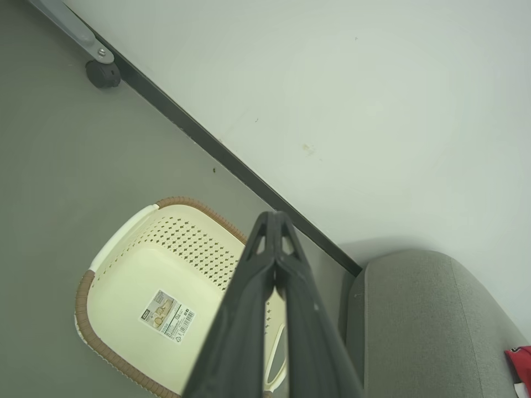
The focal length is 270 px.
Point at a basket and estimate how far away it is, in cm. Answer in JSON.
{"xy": [157, 277], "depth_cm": 47.7}
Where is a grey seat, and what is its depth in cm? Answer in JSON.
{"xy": [432, 332], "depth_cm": 54.0}
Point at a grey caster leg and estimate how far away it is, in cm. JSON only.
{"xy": [100, 68], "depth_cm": 51.3}
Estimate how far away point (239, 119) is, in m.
0.605
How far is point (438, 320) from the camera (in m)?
0.547
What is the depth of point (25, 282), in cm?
35.1
